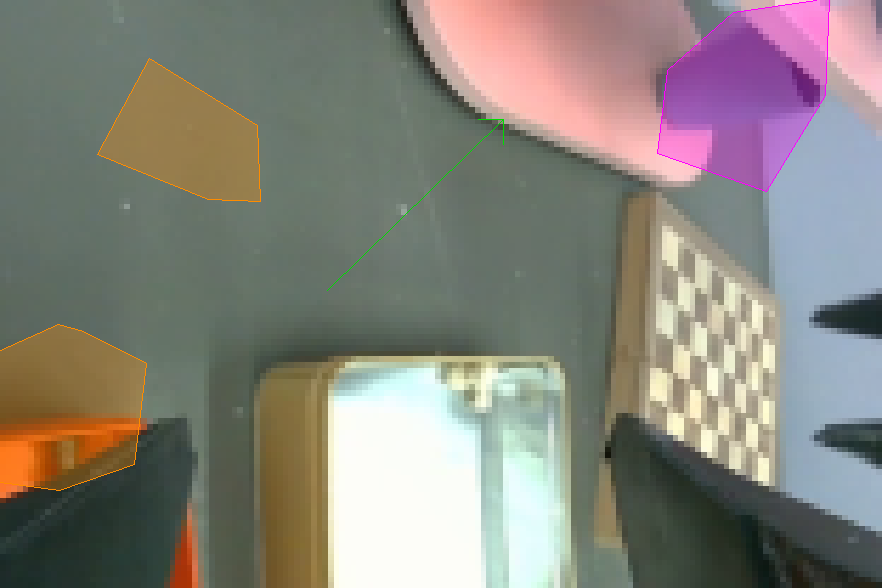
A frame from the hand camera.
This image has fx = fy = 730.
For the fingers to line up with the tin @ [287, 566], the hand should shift 0.049 meters to the left.
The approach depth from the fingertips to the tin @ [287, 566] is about 0.052 meters.
